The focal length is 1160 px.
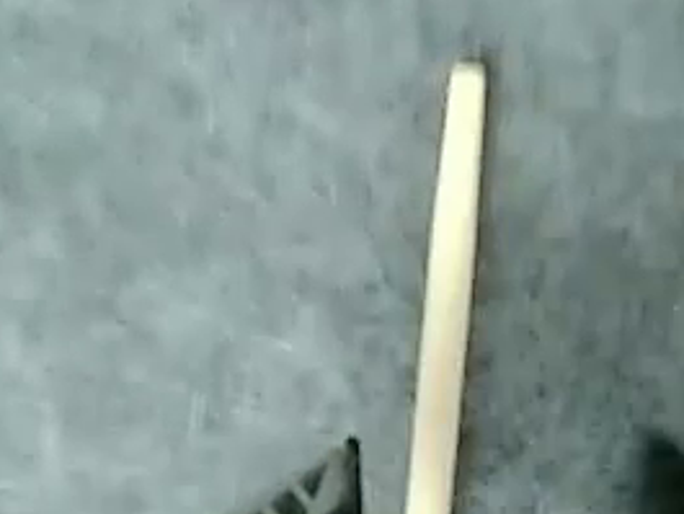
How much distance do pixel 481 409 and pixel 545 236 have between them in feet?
0.08

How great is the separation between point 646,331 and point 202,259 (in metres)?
0.06

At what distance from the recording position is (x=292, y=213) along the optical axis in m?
0.15

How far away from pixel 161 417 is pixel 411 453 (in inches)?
1.28

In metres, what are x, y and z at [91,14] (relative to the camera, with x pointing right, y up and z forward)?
(-0.031, 0.030, 0.154)

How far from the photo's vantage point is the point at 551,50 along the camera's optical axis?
14.9cm

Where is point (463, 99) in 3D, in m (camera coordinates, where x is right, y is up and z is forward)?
(0.015, 0.020, 0.148)

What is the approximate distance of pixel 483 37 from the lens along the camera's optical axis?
14.9 centimetres

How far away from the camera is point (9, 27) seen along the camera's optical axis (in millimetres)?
155

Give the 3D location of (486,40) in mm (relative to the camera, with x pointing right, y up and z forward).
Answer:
(18, 28, 149)

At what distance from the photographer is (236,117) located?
15.2 centimetres

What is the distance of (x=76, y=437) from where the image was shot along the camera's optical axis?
0.15 metres

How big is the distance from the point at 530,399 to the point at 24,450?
65 millimetres

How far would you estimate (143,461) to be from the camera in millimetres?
154

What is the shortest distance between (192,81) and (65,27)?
0.66 inches

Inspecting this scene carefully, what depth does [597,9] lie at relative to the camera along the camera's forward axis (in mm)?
148

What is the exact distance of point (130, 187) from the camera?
153mm
